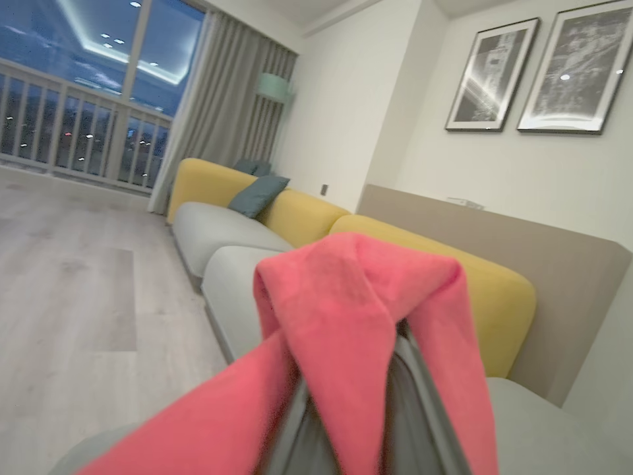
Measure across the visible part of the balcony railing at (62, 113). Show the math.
Real size ≈ 88.6 cm
Opposite edges: (48, 171), (70, 82)
Apparent size = √((70 - 48)² + (171 - 82)²) = 92 px
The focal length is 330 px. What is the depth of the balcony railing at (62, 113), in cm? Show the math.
Depth = focal length · real size / apparent size = 330 · 88.6 / 92 = 317.8 cm
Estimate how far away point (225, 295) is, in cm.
133.9
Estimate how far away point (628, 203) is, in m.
1.345
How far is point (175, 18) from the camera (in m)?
3.406
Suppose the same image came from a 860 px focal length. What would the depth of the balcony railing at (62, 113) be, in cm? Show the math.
Depth = focal length · real size / apparent size = 860 · 88.6 / 92 = 828.2 cm
